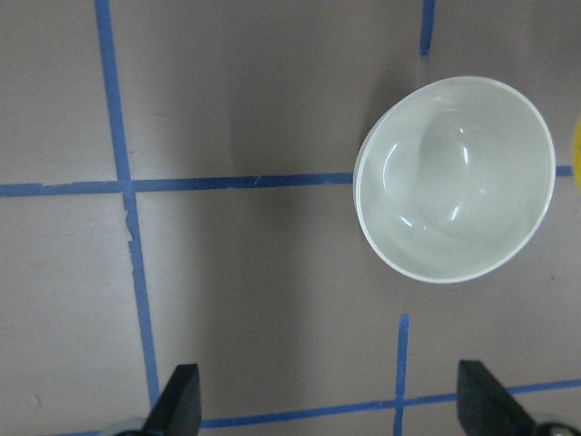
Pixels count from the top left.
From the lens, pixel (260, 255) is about 38.4 centimetres away.
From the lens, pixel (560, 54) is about 36.0 centimetres away.
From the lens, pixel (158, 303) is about 38.5 centimetres away.
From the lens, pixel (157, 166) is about 34.7 centimetres away.
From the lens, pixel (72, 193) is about 34.4 centimetres away.
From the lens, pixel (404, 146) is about 36.9 centimetres away.
